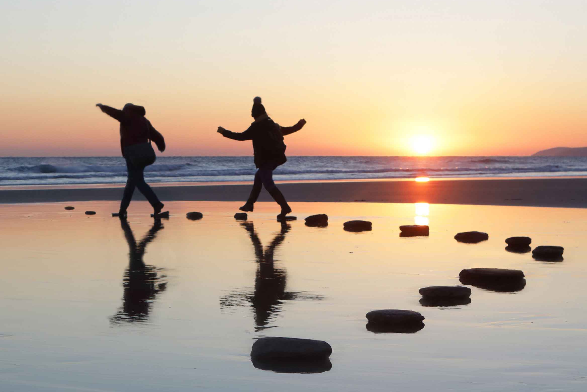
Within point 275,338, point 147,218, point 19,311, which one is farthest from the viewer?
point 147,218

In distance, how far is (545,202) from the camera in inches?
707

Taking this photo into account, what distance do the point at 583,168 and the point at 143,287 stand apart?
55.6 metres

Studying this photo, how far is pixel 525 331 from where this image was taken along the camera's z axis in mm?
4738

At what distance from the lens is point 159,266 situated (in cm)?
746

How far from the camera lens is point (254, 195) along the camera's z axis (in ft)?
47.9

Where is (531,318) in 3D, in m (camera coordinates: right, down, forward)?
(1.36, 0.70, 5.14)

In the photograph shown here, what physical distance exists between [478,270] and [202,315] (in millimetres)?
2294

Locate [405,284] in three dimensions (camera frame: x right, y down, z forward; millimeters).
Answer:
(815, 649, 6514)

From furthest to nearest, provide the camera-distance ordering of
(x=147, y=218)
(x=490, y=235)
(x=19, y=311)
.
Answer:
(x=147, y=218)
(x=490, y=235)
(x=19, y=311)

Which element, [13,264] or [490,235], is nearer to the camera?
[13,264]

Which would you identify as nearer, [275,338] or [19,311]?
[275,338]

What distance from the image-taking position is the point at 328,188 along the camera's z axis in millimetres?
24563

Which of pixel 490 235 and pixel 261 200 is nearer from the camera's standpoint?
pixel 490 235

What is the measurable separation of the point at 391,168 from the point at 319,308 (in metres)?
69.8

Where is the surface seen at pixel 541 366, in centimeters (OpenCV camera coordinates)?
(108, 74, 393)

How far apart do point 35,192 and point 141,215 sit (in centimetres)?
906

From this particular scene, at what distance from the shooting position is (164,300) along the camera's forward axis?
5636 mm

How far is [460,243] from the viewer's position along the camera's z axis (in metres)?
9.67

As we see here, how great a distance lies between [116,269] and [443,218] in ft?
24.6

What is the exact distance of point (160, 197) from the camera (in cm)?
2105

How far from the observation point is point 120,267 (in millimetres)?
7400

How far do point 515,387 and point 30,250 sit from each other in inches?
236
